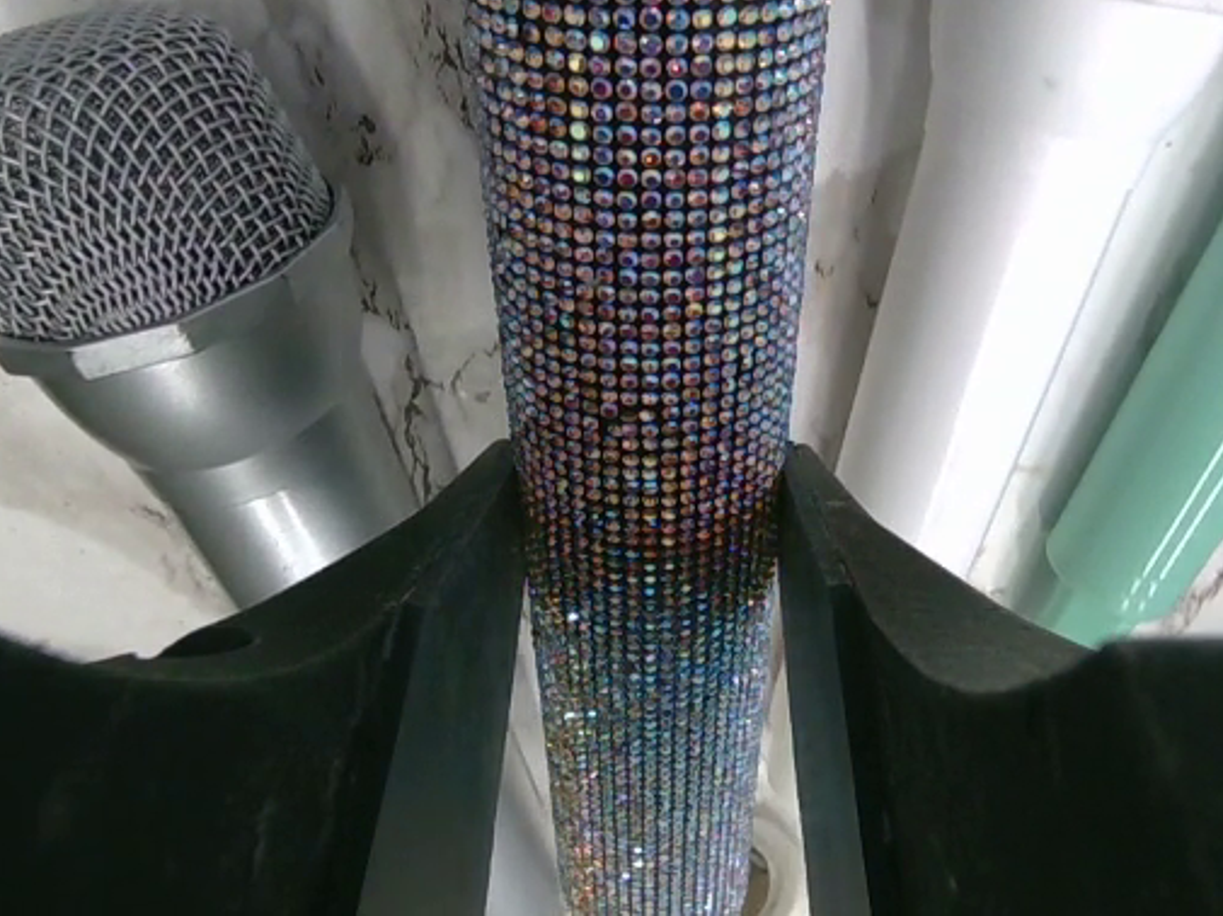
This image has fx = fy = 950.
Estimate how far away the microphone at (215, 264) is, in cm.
11.8
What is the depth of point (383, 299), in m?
0.17
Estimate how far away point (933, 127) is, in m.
0.15
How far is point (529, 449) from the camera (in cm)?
12.0
